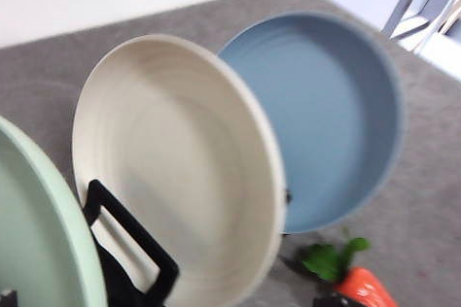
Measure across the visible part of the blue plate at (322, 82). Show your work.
Actual size ≈ 18.5 cm
Opposite edges: (289, 15), (359, 205)
Size in the image = √((359 - 289)² + (205 - 15)²) = 202 px
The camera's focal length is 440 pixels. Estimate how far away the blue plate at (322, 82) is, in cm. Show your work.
Depth = focal length × actual size / size in the image = 440 × 18.5 / 202 = 40.3 cm
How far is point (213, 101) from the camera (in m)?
0.286
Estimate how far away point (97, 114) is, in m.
0.361
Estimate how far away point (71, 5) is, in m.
0.625
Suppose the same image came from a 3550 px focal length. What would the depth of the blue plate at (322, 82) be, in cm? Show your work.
Depth = focal length × actual size / size in the image = 3550 × 18.5 / 202 = 325.1 cm
